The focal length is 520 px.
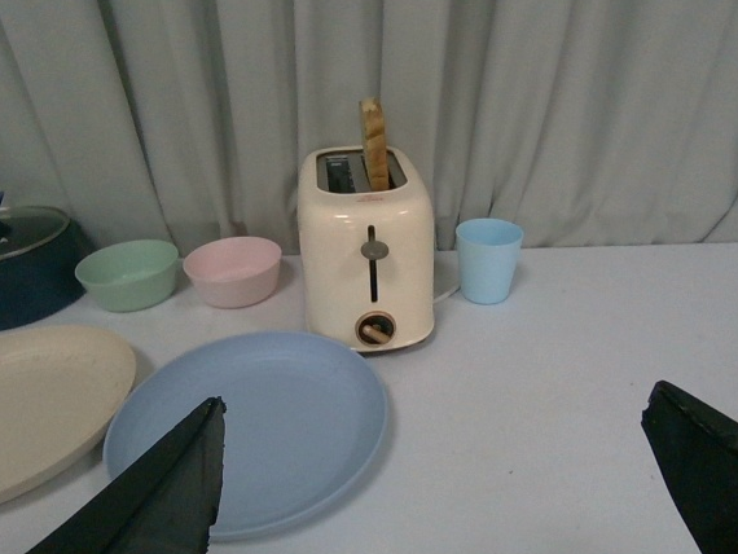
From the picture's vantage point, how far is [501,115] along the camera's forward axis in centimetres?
61.7

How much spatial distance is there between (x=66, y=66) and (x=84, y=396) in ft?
1.163

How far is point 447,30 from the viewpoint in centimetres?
55.8

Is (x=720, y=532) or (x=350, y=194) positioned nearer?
(x=720, y=532)

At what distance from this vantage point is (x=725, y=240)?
28.83 inches

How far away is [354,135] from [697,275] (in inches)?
18.77

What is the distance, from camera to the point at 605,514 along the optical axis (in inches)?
14.56

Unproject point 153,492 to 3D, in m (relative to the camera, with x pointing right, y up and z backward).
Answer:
(-0.031, -0.031, -0.073)

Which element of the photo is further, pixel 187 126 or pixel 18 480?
pixel 187 126

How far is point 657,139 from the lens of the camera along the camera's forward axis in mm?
643

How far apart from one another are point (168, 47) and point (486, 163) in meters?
0.391

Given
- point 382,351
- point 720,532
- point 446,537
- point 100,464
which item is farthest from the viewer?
point 382,351

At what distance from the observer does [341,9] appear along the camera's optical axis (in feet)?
1.806

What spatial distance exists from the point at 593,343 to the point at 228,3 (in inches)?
20.55

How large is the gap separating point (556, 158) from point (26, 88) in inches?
24.62

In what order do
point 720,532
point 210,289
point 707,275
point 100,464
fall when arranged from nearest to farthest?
point 720,532, point 100,464, point 210,289, point 707,275

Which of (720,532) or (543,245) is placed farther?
(543,245)

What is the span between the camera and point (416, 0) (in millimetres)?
537

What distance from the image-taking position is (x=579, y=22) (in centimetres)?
57.0

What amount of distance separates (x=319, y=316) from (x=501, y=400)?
0.191 m

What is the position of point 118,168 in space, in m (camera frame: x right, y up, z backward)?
(-0.309, 0.133, -0.636)

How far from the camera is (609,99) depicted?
62.0cm

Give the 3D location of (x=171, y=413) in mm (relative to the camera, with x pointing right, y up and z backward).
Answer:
(-174, -121, -452)
